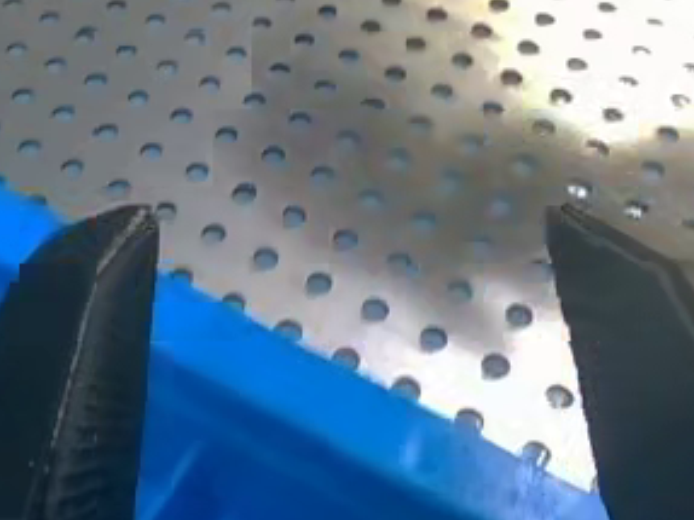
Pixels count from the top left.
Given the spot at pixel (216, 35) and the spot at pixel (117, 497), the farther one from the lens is the spot at pixel (216, 35).
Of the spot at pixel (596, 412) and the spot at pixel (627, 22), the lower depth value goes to the spot at pixel (596, 412).
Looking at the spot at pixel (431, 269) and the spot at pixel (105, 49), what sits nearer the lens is the spot at pixel (431, 269).
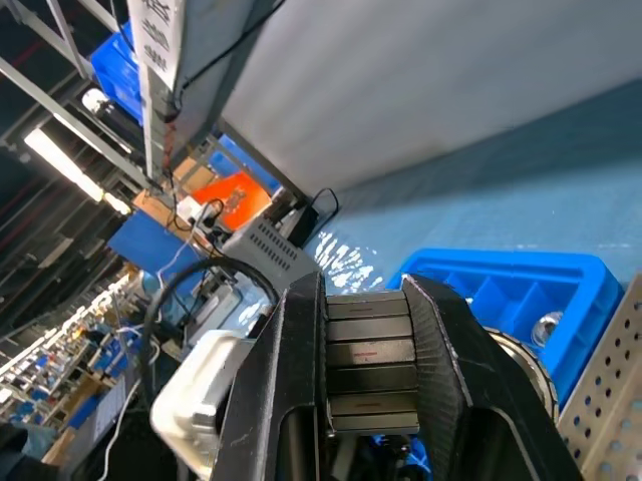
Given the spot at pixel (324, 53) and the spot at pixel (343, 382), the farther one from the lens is the spot at pixel (324, 53).
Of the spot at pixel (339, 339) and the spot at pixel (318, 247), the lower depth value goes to the spot at pixel (339, 339).
